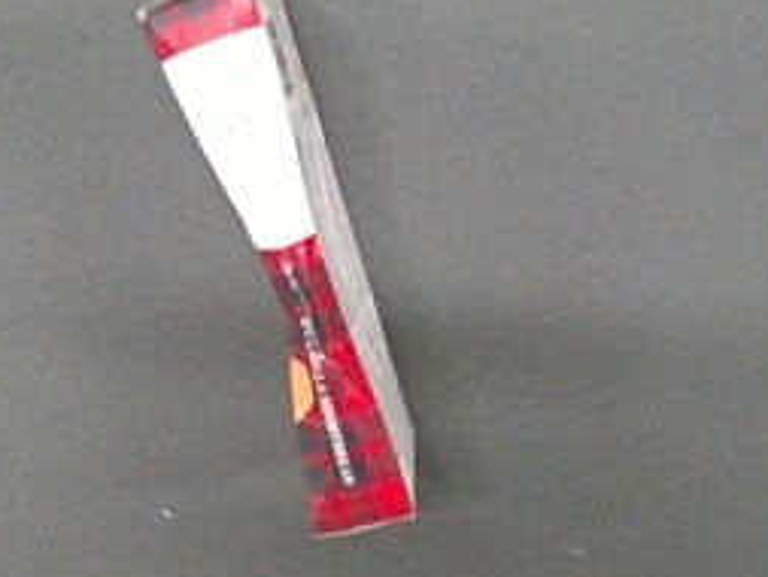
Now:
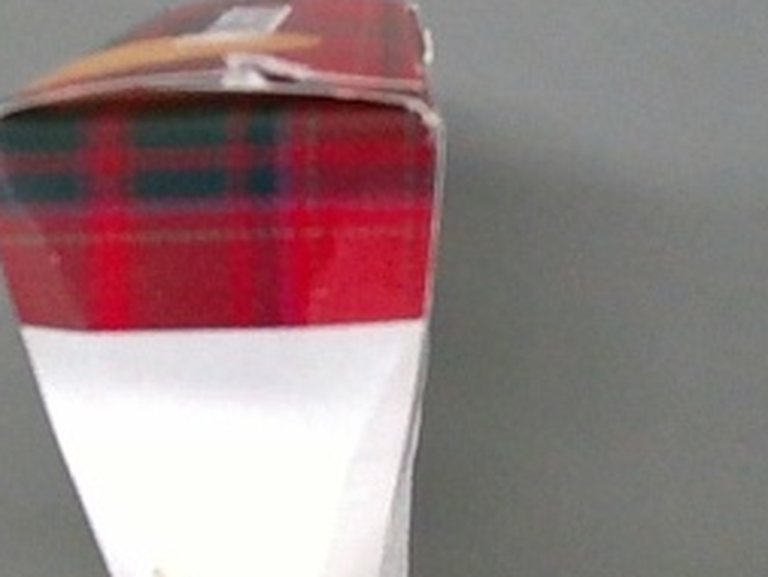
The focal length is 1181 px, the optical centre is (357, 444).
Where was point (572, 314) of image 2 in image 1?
[578, 187]
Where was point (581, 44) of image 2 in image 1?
[565, 3]
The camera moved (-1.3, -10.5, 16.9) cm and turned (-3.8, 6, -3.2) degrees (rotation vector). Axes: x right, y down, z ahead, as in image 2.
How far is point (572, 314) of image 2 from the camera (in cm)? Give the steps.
Match in image 1: (578, 187)
Lens distortion: small
Without the rotation = (578, 187) rotated by (3.8, -6, 3.2) degrees = (471, 117)
Shift in y = 117 - 314 = -197 px
Pixels from centre = 117 - 444 = -327 px
Depth = (focal length * move down - pixels from centre * move ahead) / shift = (1181 * (-10.5) - (-327) * 16.9) / (-197) = (-12400.5 - (-5526.3)) / (-197) = -6874.2 / (-197) = 34.9 cm
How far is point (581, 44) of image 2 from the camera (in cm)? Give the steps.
Match in image 1: (565, 3)
Lens distortion: small
Without the rotation = (565, 3) rotated by (3.8, -6, 3.2) degrees = (470, -73)
Shift in y = -73 - 44 = -117 px
Pixels from centre = -73 - 444 = -517 px
Depth = (focal length * move down - pixels from centre * move ahead) / shift = (1181 * (-10.5) - (-517) * 16.9) / (-117) = (-12400.5 - (-8737.3)) / (-117) = -3663.2 / (-117) = 31.3 cm
